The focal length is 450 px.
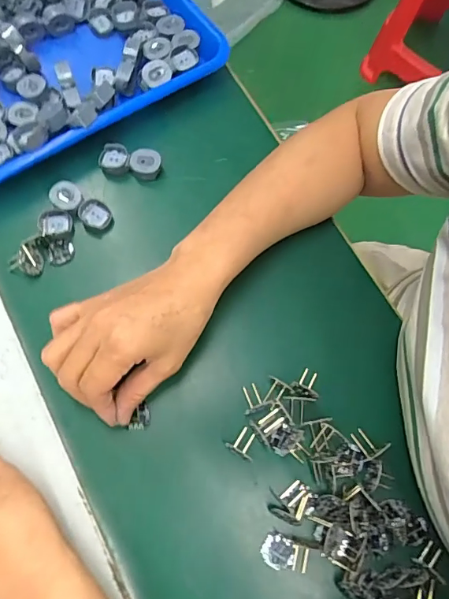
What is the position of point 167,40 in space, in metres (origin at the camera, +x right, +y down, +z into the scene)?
(-0.058, -0.262, 0.452)

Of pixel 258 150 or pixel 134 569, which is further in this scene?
pixel 258 150

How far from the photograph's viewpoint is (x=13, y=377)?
36.4 centimetres

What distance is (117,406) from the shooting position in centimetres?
32.9

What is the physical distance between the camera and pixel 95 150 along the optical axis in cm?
41.9

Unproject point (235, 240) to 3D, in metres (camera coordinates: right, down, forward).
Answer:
(0.009, -0.045, 0.340)

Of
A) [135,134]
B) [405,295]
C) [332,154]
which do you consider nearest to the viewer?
[332,154]

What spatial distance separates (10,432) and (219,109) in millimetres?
353

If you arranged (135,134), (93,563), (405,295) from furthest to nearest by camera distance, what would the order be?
(405,295), (135,134), (93,563)

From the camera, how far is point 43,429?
1.149ft

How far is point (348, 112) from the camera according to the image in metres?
0.39

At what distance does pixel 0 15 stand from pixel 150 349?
37.4cm

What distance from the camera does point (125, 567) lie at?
1.047 ft

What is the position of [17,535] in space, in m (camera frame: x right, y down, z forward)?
(-0.118, 0.135, 0.256)

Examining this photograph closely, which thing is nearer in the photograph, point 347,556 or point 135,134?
point 347,556

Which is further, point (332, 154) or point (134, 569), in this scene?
point (332, 154)

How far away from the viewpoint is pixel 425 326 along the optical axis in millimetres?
342

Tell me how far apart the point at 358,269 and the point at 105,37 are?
35.1 centimetres

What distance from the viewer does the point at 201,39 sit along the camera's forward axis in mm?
453

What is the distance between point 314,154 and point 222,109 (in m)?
0.13

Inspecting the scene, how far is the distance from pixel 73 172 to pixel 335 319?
0.893 ft

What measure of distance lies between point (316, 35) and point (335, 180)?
4.175 ft

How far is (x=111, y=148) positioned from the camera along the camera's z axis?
0.42 m
